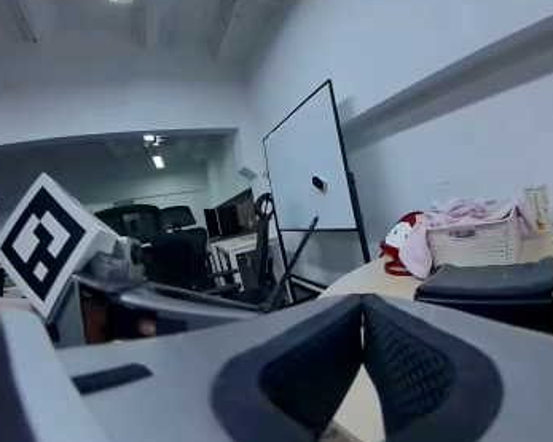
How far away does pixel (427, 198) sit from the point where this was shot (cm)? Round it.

About 107 cm

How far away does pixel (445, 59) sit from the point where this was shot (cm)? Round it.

About 67 cm

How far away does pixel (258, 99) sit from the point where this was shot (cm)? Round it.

About 274 cm

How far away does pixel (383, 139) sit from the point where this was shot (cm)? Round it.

About 128 cm

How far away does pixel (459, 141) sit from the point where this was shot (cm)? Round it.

About 83 cm

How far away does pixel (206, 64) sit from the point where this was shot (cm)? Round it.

About 293 cm

